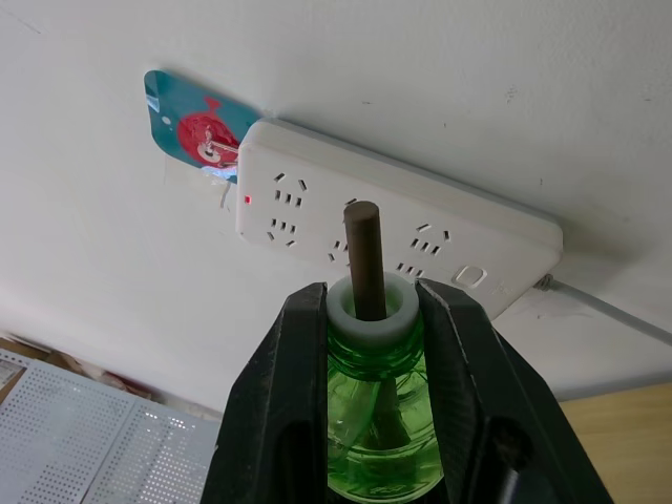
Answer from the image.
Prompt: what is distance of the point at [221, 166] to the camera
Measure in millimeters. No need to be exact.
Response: 261 mm.

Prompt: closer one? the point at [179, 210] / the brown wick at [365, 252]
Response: The brown wick at [365, 252].

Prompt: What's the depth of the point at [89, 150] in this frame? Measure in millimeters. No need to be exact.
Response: 300 mm.

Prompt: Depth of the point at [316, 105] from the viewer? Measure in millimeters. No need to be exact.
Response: 216 mm.

